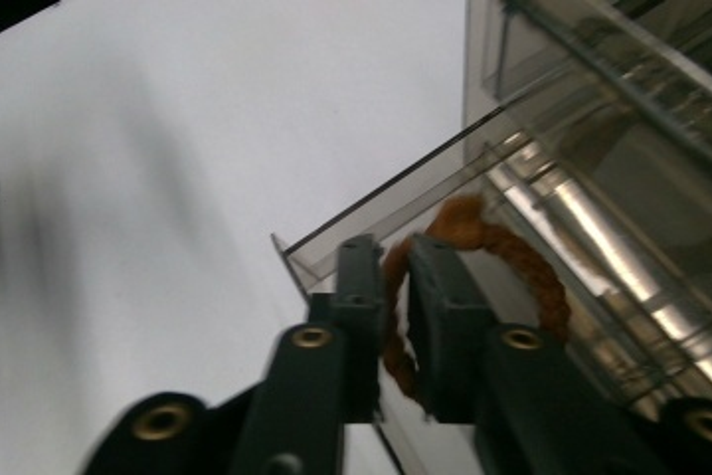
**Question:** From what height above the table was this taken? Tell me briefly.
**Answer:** The camera is at 16.5cm.

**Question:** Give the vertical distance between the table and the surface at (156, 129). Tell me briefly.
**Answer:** It's 0.0cm up.

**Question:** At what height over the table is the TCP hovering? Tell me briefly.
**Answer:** I'd estimate 5.9cm.

